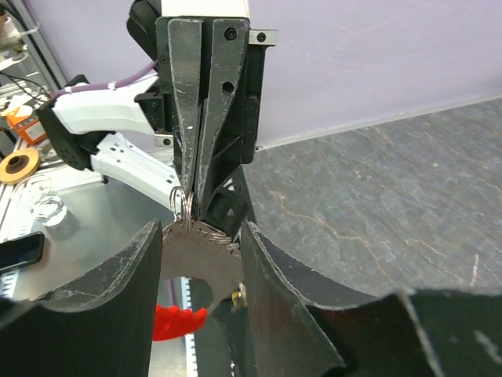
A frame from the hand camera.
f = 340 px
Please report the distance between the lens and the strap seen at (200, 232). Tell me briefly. 7.5 inches, roughly.
